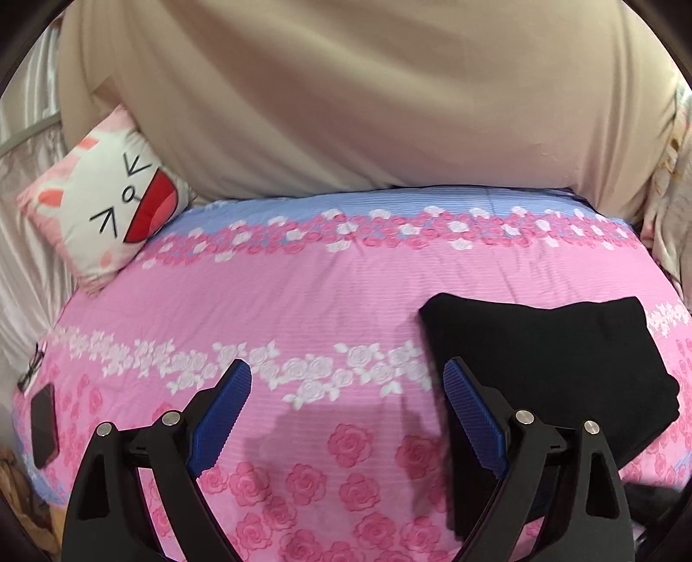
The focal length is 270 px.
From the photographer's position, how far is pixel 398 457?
0.18 m

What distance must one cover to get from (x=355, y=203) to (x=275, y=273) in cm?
23.0

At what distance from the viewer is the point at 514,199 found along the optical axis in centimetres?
47.4

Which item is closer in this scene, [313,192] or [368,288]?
[368,288]

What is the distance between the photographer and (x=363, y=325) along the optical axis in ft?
0.93

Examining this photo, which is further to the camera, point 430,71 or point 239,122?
point 239,122

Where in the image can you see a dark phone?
[43,426]

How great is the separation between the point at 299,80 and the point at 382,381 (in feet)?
1.39

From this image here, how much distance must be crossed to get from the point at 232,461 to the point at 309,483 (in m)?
0.07

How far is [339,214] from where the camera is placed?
1.570ft

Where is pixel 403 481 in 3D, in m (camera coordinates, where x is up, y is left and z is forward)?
(-0.146, -0.043, 0.163)

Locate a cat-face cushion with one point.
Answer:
(108, 203)

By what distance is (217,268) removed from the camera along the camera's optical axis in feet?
1.28

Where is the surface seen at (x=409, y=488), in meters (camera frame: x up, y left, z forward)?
(-0.150, -0.047, 0.158)

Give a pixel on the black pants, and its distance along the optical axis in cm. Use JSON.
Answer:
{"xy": [545, 359], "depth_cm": 21.5}

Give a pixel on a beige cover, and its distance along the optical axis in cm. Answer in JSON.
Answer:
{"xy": [346, 95], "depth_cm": 32.7}

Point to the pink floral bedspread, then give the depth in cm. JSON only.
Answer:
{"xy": [303, 294], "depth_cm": 32.9}

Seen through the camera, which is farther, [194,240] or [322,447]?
[194,240]

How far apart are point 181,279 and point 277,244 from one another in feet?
0.57

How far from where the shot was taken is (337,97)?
13.04 inches

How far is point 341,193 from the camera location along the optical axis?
539mm

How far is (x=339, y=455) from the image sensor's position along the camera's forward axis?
185mm
